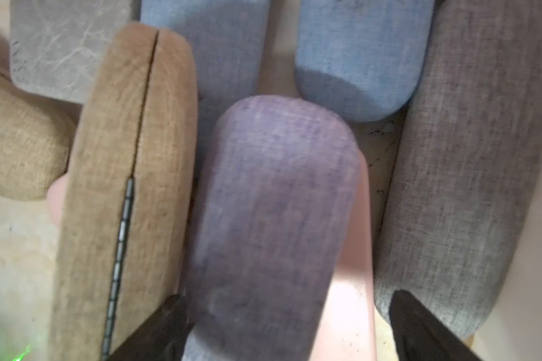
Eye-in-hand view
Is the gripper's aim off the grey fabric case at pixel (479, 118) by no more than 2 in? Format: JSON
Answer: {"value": false}
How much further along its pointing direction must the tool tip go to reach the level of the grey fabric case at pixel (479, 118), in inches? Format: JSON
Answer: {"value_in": 1.8}
